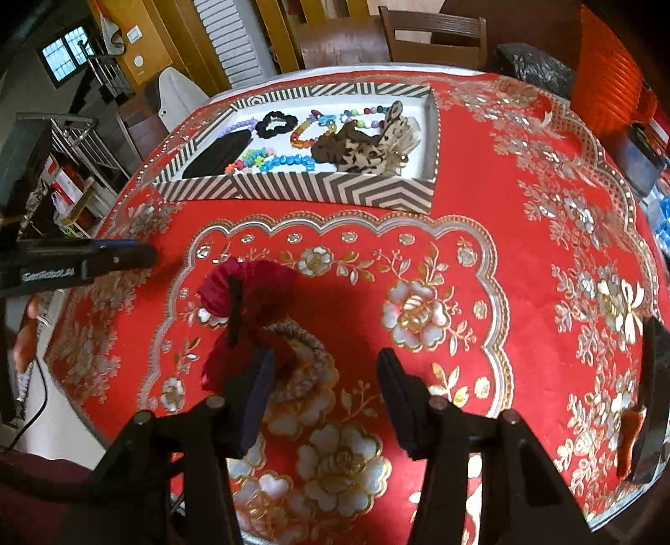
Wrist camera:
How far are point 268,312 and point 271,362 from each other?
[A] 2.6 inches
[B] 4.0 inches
[A]
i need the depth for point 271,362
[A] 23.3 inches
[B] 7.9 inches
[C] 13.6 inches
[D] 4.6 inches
[D]
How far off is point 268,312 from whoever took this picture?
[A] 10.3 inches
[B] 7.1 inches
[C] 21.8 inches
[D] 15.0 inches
[B]
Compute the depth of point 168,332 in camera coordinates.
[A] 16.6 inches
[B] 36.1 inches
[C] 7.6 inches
[C]
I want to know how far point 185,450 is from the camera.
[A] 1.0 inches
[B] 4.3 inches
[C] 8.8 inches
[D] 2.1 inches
[D]
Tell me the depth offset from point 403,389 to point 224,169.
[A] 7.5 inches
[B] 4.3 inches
[A]
